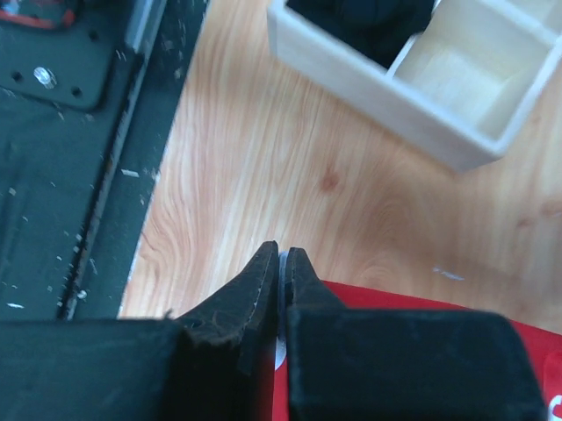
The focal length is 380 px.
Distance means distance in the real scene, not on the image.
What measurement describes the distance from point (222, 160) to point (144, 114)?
2.85 inches

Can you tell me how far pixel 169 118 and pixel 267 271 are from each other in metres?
0.21

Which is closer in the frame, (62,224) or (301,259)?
(301,259)

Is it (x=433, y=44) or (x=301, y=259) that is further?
(x=433, y=44)

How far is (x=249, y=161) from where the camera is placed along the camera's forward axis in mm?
263

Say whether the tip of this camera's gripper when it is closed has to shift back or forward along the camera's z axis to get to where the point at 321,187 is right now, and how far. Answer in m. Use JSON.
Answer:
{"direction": "forward", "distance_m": 0.112}

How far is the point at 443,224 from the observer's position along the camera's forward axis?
259 mm

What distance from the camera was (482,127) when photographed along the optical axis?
10.01 inches

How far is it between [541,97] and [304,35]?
185 mm

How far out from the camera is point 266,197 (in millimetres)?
261

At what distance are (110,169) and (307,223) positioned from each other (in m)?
0.14

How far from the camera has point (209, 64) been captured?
0.874 feet

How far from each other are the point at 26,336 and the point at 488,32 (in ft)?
0.92

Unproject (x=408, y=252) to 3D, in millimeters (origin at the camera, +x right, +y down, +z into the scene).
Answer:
(89, 29, 258)

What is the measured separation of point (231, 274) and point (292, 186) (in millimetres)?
73

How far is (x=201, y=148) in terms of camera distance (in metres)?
0.26

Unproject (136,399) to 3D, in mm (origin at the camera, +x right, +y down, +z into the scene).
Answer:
(-12, 15, 31)

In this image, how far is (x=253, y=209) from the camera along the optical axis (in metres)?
0.26

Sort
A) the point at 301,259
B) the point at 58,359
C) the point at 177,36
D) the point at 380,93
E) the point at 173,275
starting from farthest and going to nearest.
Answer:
the point at 177,36
the point at 173,275
the point at 380,93
the point at 301,259
the point at 58,359

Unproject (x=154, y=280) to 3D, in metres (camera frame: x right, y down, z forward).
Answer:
(-0.085, 0.047, 0.258)

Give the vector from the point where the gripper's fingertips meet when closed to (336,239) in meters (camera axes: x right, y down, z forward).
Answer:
(0.037, 0.003, 0.110)

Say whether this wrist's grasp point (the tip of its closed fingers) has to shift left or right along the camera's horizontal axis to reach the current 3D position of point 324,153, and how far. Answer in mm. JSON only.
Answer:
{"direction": "right", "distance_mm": 29}

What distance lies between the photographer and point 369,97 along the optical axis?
236mm

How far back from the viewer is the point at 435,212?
0.852ft

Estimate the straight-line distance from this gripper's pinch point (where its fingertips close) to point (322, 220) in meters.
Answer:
0.11

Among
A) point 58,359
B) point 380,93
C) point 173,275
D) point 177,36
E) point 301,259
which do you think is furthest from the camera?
point 177,36
